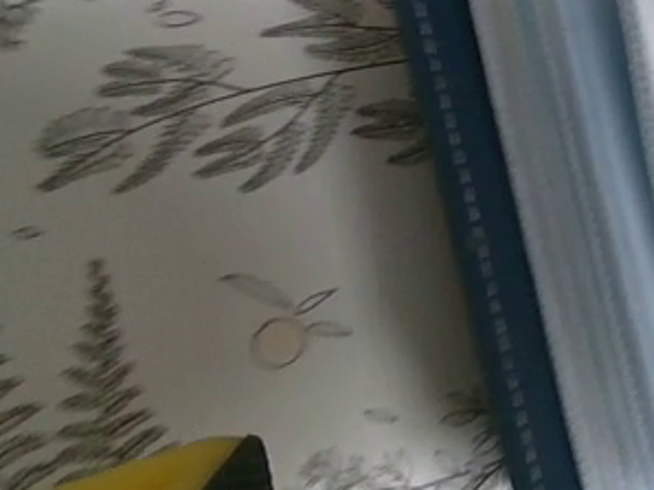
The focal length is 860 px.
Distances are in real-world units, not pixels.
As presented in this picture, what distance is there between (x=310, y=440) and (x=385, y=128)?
0.05 meters

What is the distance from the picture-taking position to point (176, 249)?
139 mm

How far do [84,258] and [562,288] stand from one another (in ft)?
0.24

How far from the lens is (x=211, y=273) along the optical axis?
0.14m

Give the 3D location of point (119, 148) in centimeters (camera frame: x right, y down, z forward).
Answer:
(-3.1, -1.5, 13.7)

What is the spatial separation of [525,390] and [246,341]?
4.5 centimetres

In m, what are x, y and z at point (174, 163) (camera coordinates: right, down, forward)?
(-0.023, -0.013, 0.139)

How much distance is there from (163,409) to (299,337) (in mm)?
23

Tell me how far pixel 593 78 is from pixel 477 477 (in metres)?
0.07

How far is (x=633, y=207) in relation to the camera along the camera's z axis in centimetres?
13.1

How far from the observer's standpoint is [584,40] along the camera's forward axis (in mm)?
129

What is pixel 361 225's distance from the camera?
0.15m

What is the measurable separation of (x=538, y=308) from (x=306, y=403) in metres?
0.04

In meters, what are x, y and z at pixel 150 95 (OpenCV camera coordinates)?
(-0.027, -0.023, 0.138)

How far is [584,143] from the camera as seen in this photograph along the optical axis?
0.427ft

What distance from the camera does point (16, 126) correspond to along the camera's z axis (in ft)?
0.44

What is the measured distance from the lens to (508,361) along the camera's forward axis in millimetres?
134

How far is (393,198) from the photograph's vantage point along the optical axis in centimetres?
14.8
